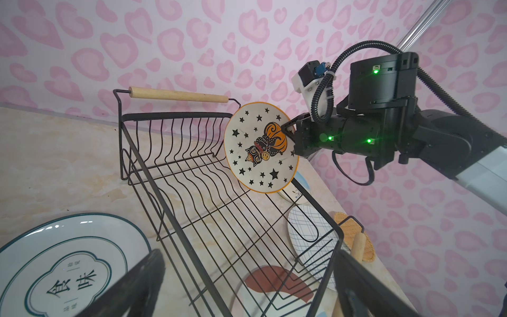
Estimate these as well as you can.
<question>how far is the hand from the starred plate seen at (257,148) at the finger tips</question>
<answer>15.0 in</answer>
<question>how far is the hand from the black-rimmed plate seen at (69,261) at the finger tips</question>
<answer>13.7 in</answer>
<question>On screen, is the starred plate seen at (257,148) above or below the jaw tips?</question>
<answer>above</answer>
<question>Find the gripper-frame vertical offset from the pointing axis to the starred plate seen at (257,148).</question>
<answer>3.9 in down</answer>
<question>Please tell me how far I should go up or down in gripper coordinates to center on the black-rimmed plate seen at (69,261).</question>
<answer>6.8 in down</answer>
